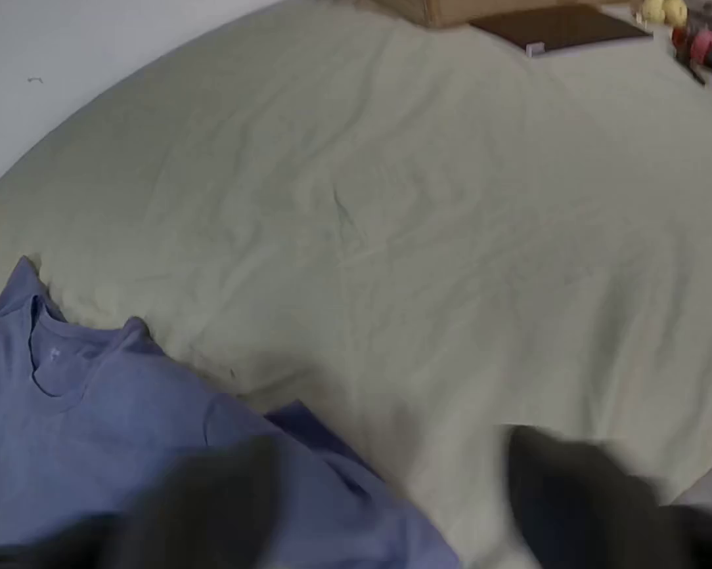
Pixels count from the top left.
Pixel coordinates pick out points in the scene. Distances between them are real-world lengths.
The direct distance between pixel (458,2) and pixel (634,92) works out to 0.306 meters.
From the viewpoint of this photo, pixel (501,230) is 0.261 meters away.
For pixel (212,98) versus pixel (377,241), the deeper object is pixel (212,98).
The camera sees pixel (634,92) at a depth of 0.313 meters.
